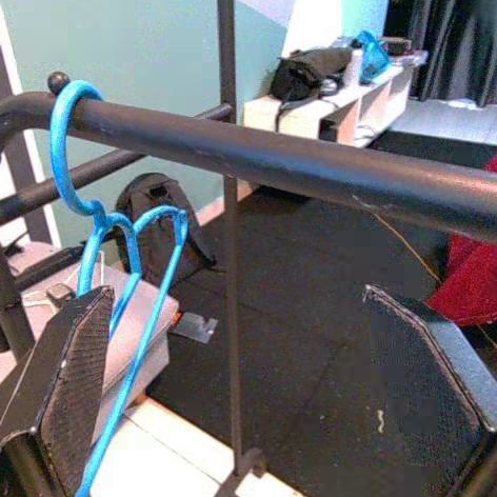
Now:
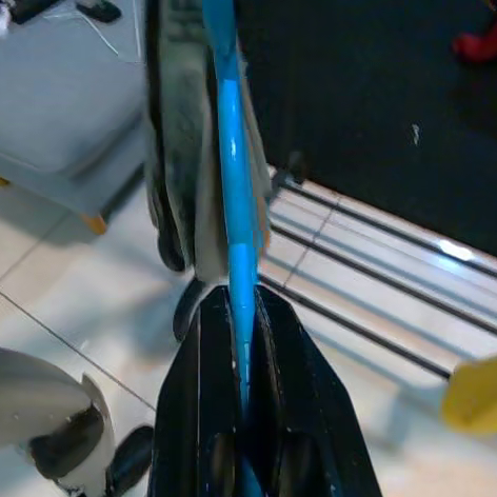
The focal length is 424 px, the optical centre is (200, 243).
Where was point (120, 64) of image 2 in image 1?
hidden
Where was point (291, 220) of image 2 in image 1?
out of view
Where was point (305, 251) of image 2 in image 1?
out of view
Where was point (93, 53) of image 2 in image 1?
hidden
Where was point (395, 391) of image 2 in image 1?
out of view
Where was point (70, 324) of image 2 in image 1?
out of view
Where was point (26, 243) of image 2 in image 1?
out of view
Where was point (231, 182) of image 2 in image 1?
moved
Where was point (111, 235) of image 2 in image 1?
out of view
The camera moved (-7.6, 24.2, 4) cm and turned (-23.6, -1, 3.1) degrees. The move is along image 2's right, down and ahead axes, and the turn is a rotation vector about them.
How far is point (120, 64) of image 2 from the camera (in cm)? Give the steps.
Match in image 1: hidden, so can't triangulate
Depth ≈ 81.7 cm
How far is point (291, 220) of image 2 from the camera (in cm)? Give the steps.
Match in image 1: out of view, so can't triangulate
Depth ≈ 98.6 cm
